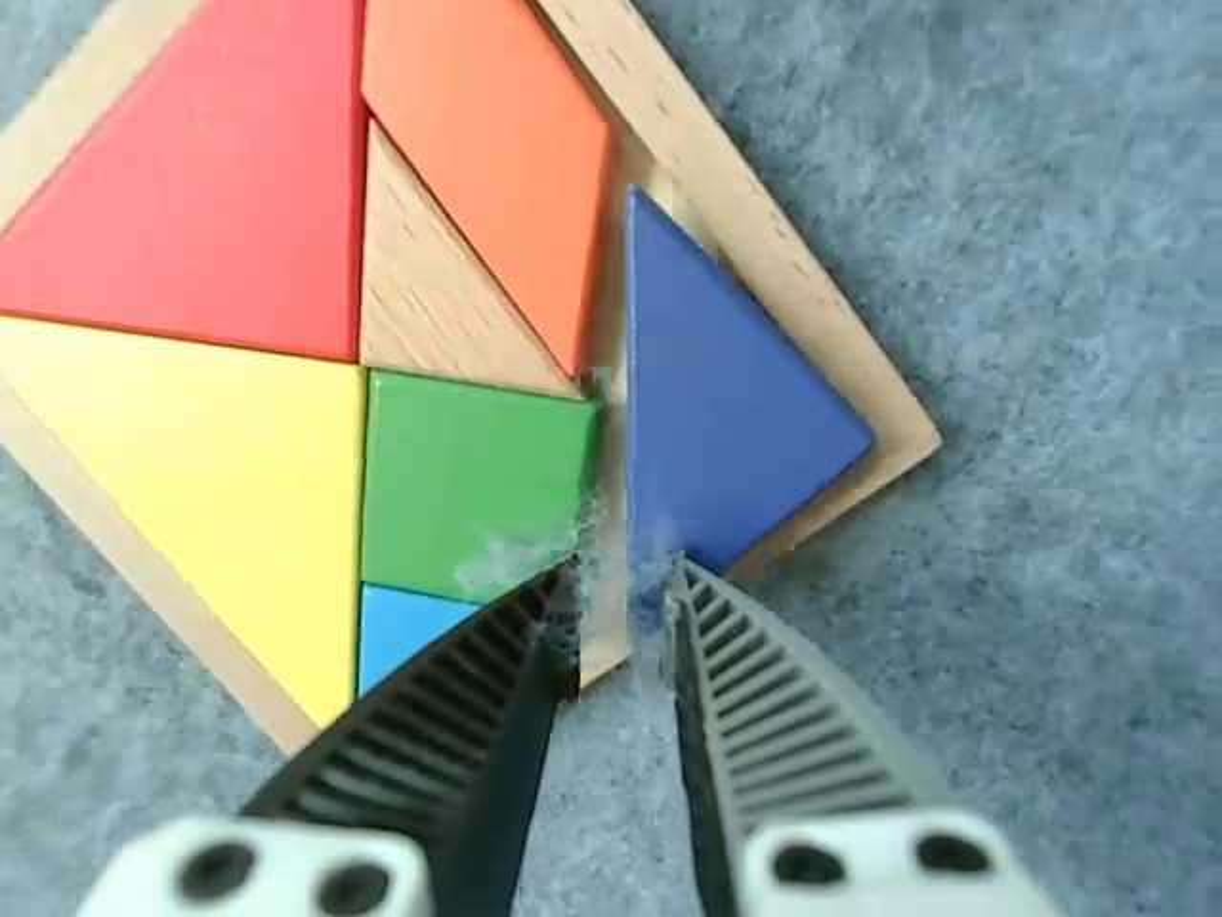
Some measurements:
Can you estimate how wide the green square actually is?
About 3.4 cm.
